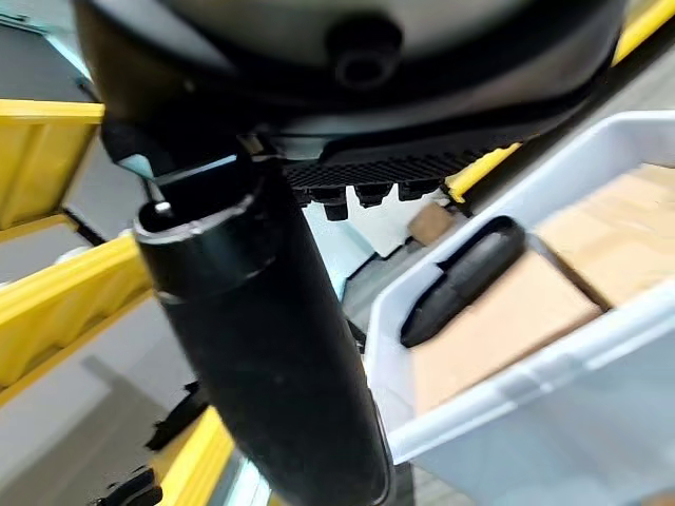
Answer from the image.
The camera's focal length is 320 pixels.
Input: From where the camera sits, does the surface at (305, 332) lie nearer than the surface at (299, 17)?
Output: no
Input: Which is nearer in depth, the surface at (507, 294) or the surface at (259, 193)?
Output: the surface at (259, 193)
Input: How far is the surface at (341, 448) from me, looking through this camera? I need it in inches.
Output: 3.0 inches
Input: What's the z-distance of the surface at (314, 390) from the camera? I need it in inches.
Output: 2.8 inches
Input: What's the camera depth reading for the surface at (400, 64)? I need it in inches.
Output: 2.0 inches
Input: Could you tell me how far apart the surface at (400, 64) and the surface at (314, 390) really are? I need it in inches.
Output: 2.6 inches
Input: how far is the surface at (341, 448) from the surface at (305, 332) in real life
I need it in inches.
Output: 1.3 inches
